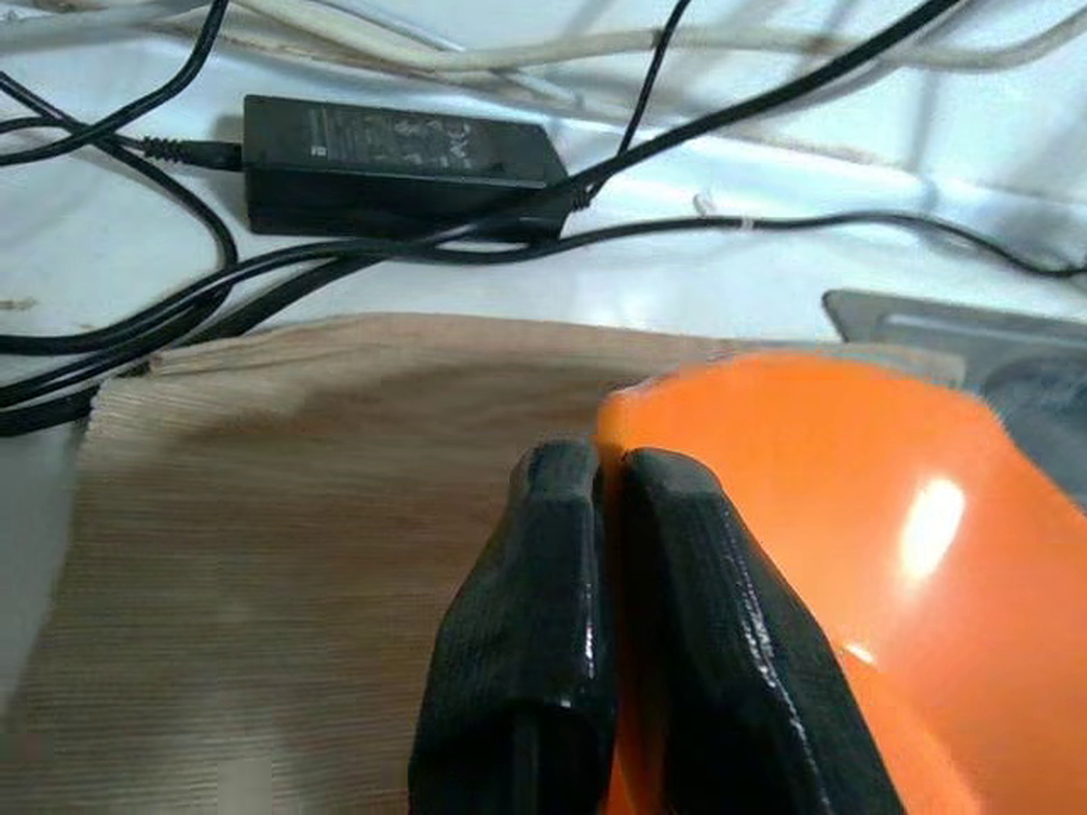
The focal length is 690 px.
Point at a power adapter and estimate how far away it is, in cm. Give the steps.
Pixel: (330, 168)
Endpoints: (243, 163), (558, 181)
Apparent size = sqrt((558 - 243)**2 + (181 - 163)**2) = 316 px
Actual size ~ 12.4 cm
Depth = focal length * actual size / apparent size = 690 * 12.4 / 316 = 27.1 cm
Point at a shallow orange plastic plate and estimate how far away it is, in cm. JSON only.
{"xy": [934, 552], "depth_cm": 19.0}
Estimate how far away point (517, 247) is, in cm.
30.6
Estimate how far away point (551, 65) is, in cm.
30.1
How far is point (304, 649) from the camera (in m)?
0.160
